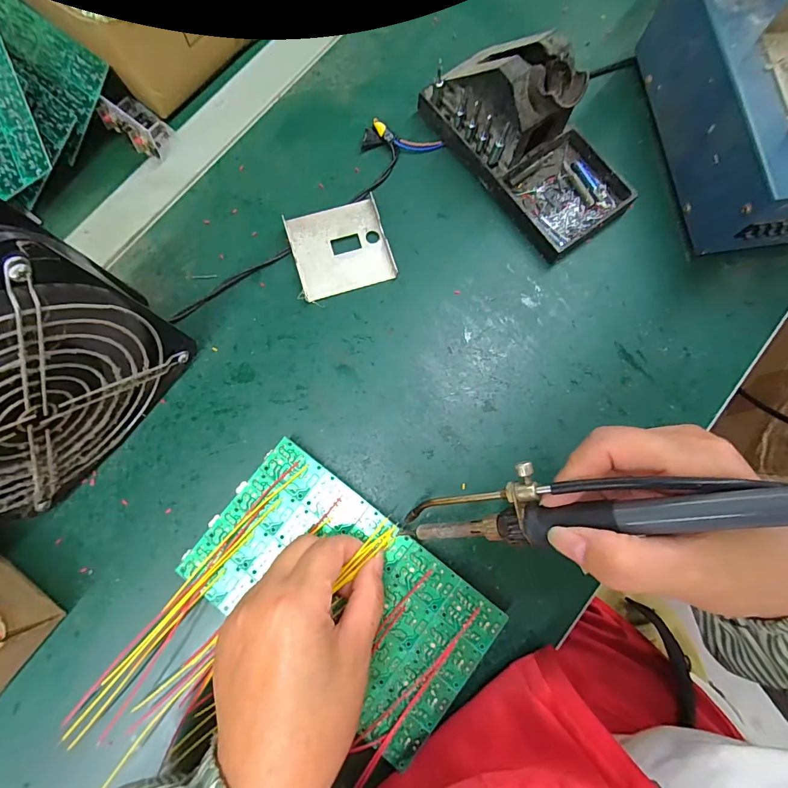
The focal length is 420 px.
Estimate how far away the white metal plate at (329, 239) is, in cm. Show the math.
Opposite edges: (295, 264), (386, 237)
Physical span ≈ 7.0 cm
Span in the image = √((386 - 295)² + (264 - 237)²) = 95 px
Distance = focal length × physical span / span in the image = 420 × 7.0 / 95 = 30.9 cm
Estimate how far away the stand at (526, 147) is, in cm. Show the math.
Opposite edges: (475, 53), (600, 231)
Physical span ≈ 15.0 cm
Span in the image = √((600 - 475)² + (231 - 53)²) = 218 px
Distance = focal length × physical span / span in the image = 420 × 15.0 / 218 = 28.9 cm
